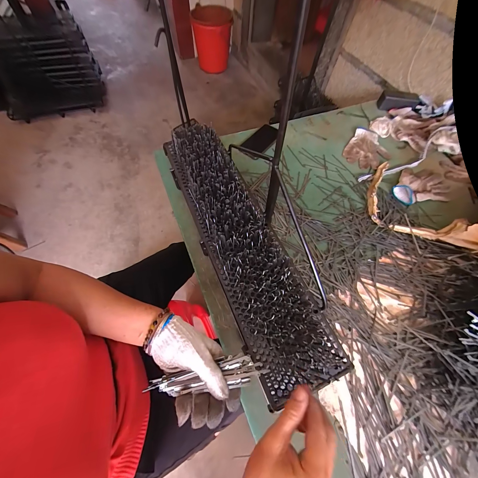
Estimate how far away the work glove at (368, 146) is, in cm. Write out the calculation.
Edges: (353, 135), (388, 157)
Real size ≈ 14.1 cm
Apparent size = √((388 − 353)² + (157 − 135)²) = 41 px
Focal length ≈ 210 px
Depth = focal length × real size ÷ apparent size = 210 × 14.1 ÷ 41 = 72.2 cm
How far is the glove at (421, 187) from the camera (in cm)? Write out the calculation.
Edges: (393, 187), (450, 189)
Real size ≈ 17.1 cm
Apparent size = √((450 − 393)² + (189 − 187)²) = 57 px
Depth = focal length × real size ÷ apparent size = 210 × 17.1 ÷ 57 = 63.0 cm
